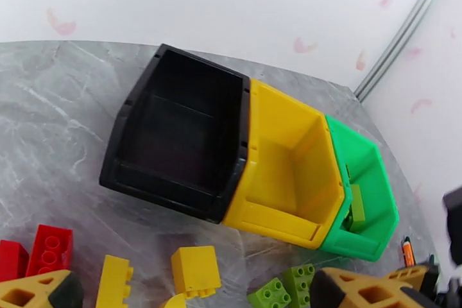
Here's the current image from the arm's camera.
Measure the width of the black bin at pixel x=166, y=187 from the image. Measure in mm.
118
